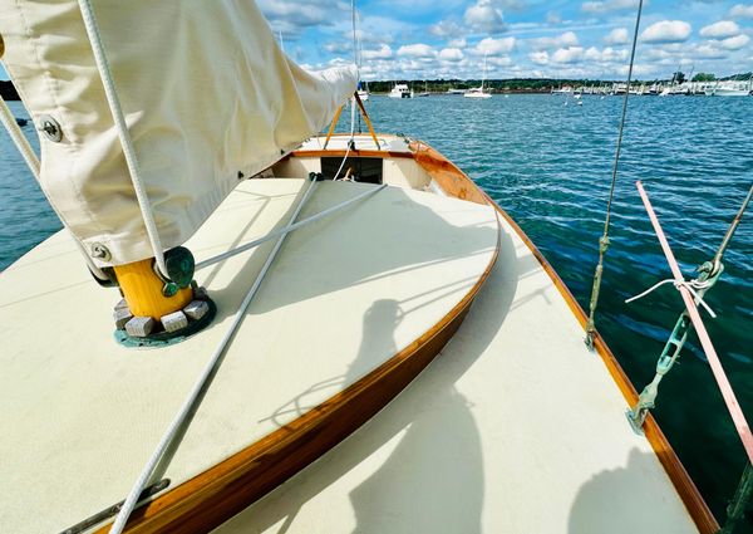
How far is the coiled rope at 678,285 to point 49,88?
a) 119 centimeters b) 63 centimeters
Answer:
a
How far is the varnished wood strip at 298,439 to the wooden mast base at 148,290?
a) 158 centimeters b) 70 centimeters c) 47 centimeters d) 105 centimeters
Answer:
c
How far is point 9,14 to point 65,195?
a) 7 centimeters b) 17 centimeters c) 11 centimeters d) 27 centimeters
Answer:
d
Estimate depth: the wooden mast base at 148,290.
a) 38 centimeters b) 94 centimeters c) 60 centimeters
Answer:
b
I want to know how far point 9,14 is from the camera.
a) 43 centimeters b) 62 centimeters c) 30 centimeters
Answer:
b
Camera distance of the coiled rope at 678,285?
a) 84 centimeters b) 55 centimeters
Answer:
a
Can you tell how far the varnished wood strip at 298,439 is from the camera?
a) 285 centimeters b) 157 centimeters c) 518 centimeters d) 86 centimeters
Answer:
d
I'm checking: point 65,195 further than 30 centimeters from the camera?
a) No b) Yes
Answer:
b
